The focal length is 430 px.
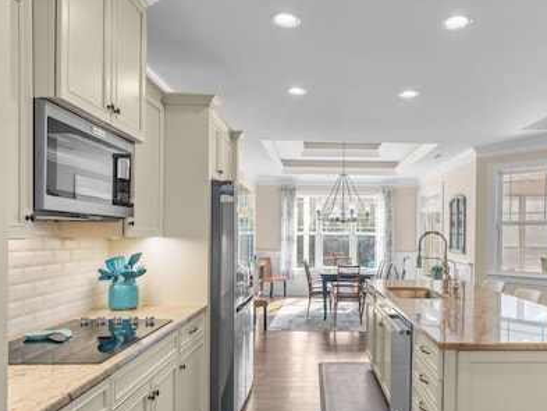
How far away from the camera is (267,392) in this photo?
361 centimetres

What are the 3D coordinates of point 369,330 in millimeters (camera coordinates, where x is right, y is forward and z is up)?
(965, 4087, -1252)

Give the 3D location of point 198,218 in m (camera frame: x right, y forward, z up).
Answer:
(-0.48, 2.96, -0.09)

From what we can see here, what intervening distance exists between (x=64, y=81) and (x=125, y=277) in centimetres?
136

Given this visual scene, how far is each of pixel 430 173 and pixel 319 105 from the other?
4.61m

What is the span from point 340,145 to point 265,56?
4518 millimetres

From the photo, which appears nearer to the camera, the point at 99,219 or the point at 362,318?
the point at 99,219

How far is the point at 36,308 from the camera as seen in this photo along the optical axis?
2294 mm

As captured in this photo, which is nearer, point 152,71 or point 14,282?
point 14,282

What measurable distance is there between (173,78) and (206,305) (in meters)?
1.83

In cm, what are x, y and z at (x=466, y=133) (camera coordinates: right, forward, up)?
(231, 486, 86)

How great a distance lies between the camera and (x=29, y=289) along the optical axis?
2.24 meters

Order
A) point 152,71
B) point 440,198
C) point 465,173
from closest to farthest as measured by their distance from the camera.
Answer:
point 152,71, point 465,173, point 440,198

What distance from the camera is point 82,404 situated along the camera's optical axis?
1441 millimetres

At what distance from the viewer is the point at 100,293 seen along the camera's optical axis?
291 cm

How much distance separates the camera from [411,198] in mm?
9132

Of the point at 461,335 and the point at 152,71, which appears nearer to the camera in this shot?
the point at 461,335

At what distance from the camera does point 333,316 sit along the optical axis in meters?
6.61

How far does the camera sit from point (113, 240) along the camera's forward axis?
3056mm

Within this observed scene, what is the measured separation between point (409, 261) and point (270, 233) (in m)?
3.10

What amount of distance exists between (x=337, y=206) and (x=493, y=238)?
4.46m

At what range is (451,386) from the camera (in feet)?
5.80

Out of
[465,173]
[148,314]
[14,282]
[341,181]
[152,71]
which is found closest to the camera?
[14,282]
